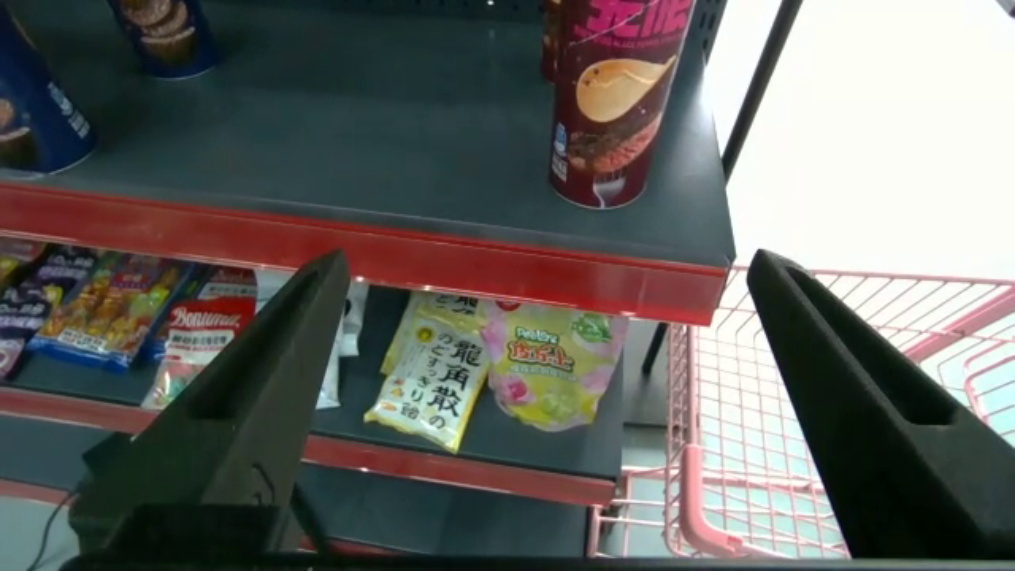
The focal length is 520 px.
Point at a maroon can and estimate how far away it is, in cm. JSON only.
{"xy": [622, 34], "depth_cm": 24.8}
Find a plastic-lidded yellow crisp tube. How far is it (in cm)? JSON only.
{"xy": [555, 346], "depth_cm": 58.2}
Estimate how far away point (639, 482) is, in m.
1.070
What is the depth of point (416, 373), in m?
0.700
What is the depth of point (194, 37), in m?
0.419
